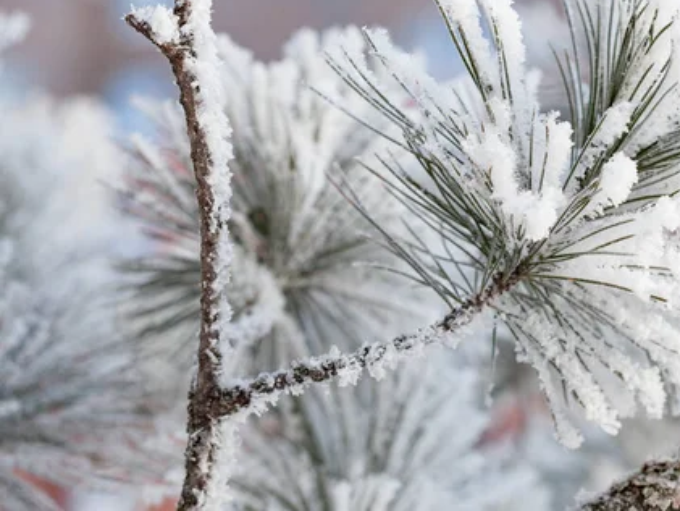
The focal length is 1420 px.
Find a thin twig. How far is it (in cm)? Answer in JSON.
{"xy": [362, 354], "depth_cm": 39.4}
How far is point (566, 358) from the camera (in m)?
0.415
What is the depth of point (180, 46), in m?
0.376
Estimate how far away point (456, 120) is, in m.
0.405
